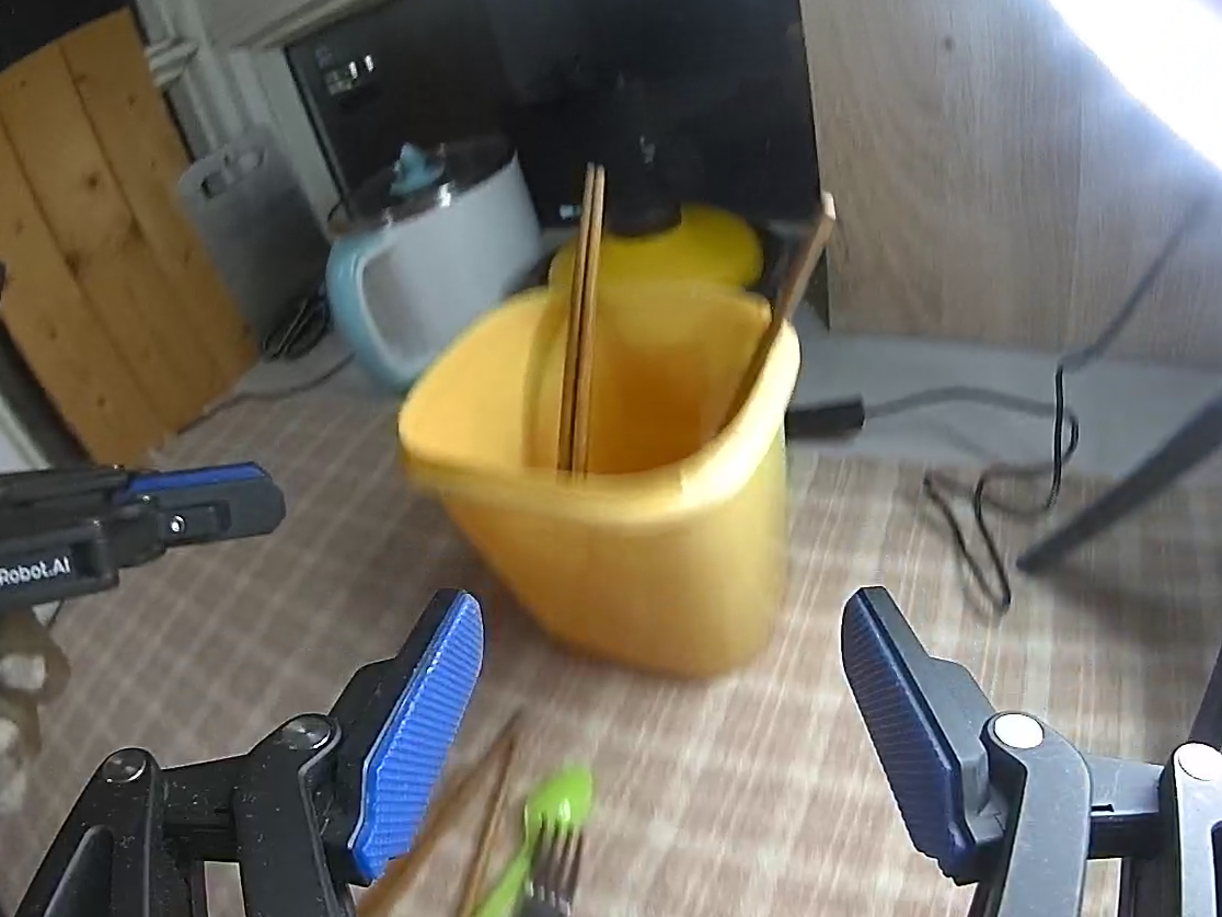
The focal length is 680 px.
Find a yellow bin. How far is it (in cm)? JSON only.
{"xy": [654, 563], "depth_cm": 22.2}
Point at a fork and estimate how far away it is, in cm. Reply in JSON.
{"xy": [551, 884], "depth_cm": 22.5}
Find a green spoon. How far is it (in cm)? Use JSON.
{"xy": [563, 795], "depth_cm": 25.5}
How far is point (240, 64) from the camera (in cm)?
56.9
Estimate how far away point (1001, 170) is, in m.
0.358
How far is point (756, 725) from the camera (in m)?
0.269
